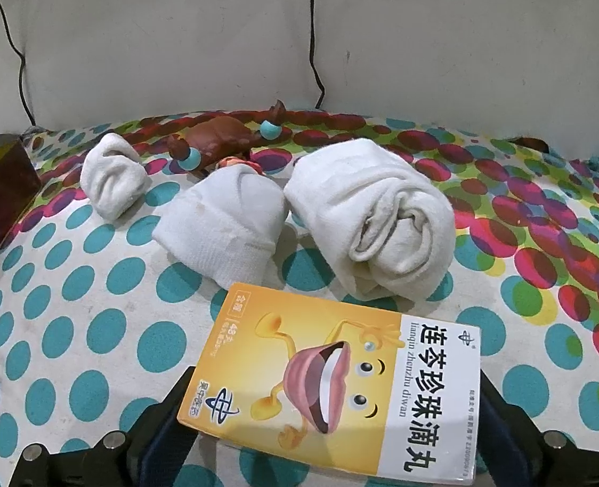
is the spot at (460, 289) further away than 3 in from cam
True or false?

true

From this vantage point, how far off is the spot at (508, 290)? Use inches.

That's 5.2 in.

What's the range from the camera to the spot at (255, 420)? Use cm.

About 7.9 cm from the camera.

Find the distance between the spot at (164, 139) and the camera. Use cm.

I'd say 25.4 cm.

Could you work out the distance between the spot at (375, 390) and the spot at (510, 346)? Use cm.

Just about 7.6 cm.

